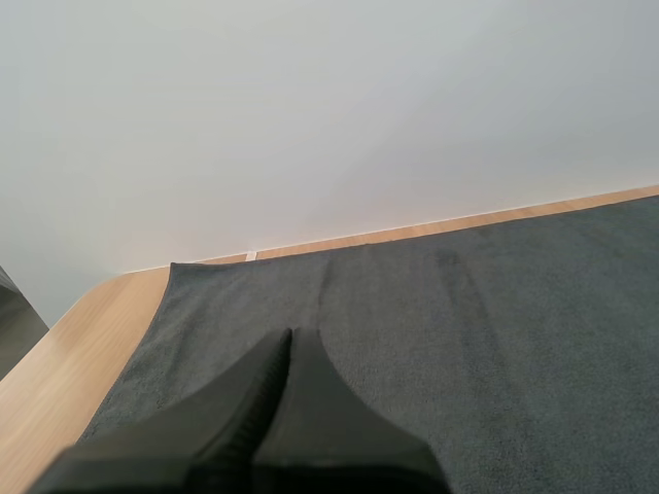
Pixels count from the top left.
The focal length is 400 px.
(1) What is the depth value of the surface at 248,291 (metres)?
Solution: About 0.418 m.
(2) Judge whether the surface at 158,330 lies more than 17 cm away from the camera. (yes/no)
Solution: yes
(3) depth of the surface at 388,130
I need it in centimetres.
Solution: Maybe 43.6 cm.
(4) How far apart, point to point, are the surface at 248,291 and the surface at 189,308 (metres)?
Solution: approx 0.061 m
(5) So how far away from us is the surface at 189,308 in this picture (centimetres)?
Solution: The camera is 40.8 cm from the surface at 189,308.
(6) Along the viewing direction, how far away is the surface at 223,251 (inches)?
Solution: That's 20.1 in.
